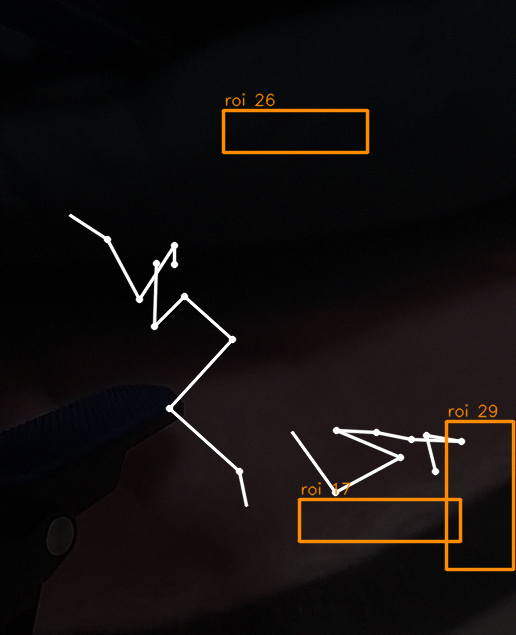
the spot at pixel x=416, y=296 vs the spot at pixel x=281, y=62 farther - The spot at pixel x=416, y=296
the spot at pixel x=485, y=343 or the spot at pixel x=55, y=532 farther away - The spot at pixel x=485, y=343
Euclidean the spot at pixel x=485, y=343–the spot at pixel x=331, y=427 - 2.0 inches
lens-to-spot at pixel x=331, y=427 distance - 5.4 inches
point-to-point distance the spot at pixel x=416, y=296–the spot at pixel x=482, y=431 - 1.8 inches
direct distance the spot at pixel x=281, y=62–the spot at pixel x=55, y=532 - 3.8 inches
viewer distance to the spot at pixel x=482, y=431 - 5.3 inches
